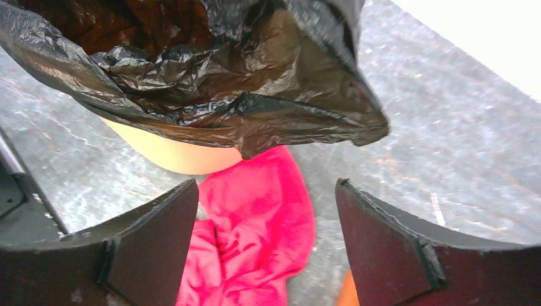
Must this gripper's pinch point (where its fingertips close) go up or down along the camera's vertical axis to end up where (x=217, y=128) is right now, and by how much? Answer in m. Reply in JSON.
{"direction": "up", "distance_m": 0.034}

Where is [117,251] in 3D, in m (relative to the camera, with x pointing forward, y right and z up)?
(0.070, -0.039, -0.025)

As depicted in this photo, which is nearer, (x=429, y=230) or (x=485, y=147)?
(x=429, y=230)

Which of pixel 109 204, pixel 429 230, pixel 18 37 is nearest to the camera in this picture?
pixel 429 230

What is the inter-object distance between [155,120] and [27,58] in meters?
0.09

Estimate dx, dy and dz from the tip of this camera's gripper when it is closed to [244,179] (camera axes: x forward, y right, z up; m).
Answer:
(0.236, -0.033, -0.019)

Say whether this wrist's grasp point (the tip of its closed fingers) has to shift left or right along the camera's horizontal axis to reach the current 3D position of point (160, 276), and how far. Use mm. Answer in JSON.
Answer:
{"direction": "left", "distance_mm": 37}

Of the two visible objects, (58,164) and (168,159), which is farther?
(58,164)

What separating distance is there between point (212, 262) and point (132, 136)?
6.51 inches

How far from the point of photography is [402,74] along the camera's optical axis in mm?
488

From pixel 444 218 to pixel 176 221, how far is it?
15.85 inches

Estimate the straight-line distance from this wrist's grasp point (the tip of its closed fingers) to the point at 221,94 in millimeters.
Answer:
70

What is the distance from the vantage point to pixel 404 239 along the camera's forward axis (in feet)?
0.24

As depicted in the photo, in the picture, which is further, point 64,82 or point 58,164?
point 58,164

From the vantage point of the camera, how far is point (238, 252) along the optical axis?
12.90 inches

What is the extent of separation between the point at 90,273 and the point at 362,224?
0.09 metres

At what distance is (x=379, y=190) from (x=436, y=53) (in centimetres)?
30.6

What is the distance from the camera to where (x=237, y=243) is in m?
0.33

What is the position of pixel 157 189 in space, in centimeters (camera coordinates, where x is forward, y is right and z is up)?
(38.3, -15.5, -4.9)

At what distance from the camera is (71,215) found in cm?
36.3

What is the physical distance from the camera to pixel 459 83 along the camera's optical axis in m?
0.49

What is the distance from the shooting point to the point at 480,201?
15.82 inches

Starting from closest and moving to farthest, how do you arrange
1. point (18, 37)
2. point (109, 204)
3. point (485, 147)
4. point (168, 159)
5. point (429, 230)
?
point (429, 230), point (18, 37), point (168, 159), point (109, 204), point (485, 147)

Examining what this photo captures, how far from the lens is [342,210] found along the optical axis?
139mm

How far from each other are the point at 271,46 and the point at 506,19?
0.53 m

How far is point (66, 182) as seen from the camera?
1.247 ft

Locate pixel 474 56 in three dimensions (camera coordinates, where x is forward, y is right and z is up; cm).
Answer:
(51.4, 38.6, 18.4)
